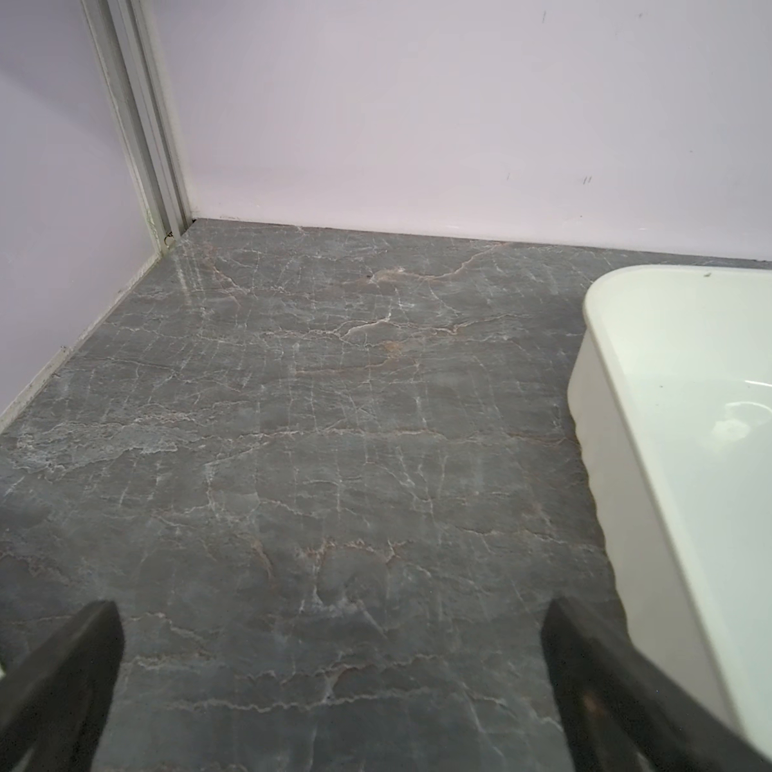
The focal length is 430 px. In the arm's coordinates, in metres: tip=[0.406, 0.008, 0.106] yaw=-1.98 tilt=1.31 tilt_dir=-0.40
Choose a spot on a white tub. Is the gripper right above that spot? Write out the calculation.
White tub: at (750, 387)
Spot straight below the gripper: (329, 738)
Error right in the image ≈ 0.244 m
Error up in the image ≈ 0.143 m
Image right, in the arm's axes = (cos(yaw), sin(yaw)) = (cos(-1.98), sin(-1.98)) = (-0.398, -0.917)
Image up, in the arm's axes = (-sin(yaw), cos(yaw)) = (0.917, -0.398)
Move = error right × image right + error up × image up = 0.244 × (-0.398, -0.917) + 0.143 × (0.917, -0.398) = (0.034, -0.281) m
New position = tip + move = (0.406, 0.008) + (0.034, -0.281) = (0.440, -0.273) m
Distance to move = √(0.034² + (-0.281)²) = 0.283 m
Lined up (within 0.02 m)? 0.283 ≥ 0.02, so no
